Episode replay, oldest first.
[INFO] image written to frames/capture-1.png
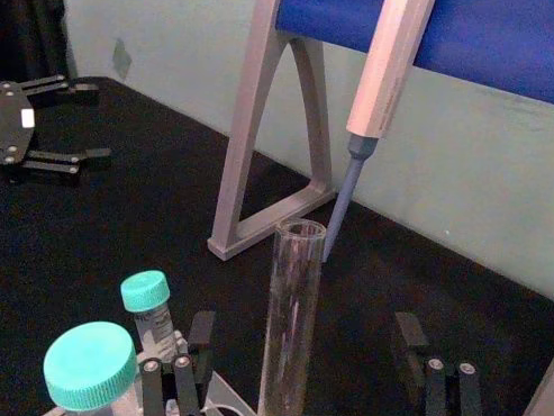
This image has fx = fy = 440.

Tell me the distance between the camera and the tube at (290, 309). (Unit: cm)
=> 15.6 centimetres
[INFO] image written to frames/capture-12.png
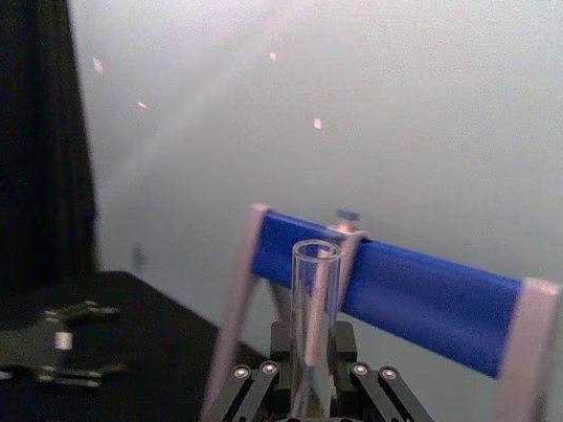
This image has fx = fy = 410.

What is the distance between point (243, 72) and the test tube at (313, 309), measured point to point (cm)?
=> 50.8 centimetres
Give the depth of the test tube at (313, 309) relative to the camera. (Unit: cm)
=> 13.9 centimetres
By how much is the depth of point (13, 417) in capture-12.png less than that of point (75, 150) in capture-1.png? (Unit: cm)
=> 8.2 centimetres
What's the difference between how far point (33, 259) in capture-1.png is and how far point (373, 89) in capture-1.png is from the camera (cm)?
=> 15.6 centimetres
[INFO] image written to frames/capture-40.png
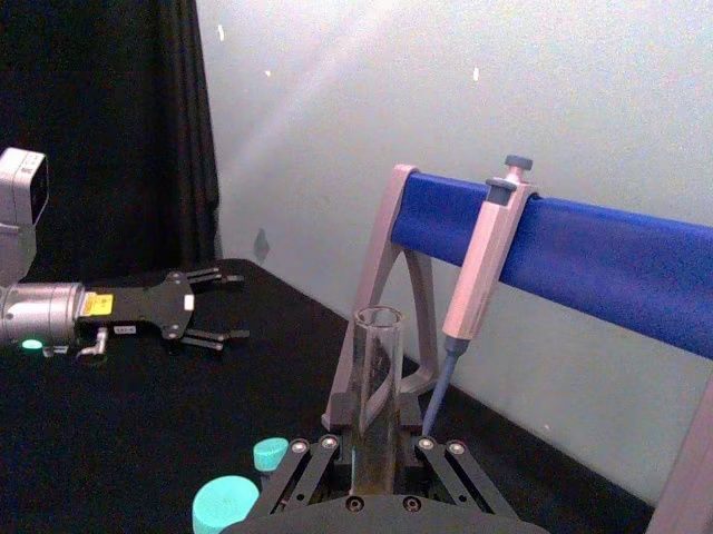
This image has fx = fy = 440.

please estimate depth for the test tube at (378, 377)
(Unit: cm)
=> 13.8 centimetres
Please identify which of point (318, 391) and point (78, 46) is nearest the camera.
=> Point (318, 391)
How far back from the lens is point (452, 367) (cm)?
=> 34.1 centimetres
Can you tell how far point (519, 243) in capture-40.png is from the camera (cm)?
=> 31.8 centimetres
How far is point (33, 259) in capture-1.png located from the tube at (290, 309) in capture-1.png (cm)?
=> 34.2 centimetres
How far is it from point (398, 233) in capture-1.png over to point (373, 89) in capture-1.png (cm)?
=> 23.8 centimetres
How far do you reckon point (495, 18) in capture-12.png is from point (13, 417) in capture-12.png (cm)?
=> 68.1 centimetres
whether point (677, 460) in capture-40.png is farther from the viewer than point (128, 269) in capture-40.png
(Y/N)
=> N
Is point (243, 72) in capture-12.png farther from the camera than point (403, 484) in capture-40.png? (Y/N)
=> Y
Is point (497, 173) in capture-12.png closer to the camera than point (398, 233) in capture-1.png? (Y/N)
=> Y
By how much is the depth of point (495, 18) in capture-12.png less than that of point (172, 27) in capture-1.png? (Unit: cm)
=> 28.7 centimetres
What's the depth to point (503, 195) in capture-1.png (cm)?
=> 38.9 centimetres
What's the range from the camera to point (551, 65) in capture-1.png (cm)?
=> 21.6 centimetres
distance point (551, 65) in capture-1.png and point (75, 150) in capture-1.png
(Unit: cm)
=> 55.3 centimetres
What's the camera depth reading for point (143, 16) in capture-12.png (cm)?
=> 73.9 centimetres
